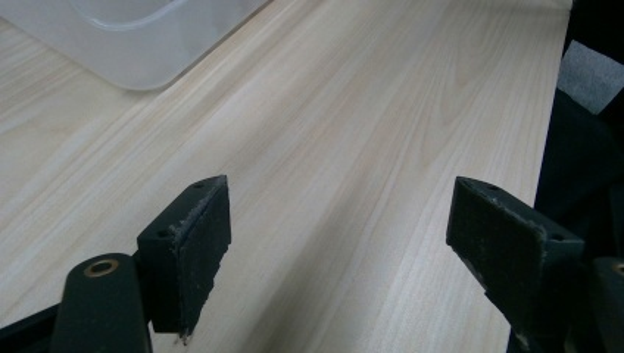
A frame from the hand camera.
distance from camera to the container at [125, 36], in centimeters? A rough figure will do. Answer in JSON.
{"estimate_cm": 14}
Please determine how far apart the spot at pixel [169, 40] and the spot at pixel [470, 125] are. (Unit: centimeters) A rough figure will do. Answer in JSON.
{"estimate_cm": 19}
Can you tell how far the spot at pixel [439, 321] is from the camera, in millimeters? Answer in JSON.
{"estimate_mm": 150}
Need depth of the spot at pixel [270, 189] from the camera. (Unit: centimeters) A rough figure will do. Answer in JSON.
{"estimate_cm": 17}
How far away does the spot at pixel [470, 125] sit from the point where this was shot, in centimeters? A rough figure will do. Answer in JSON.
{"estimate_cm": 21}
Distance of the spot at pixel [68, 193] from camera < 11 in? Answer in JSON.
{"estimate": true}
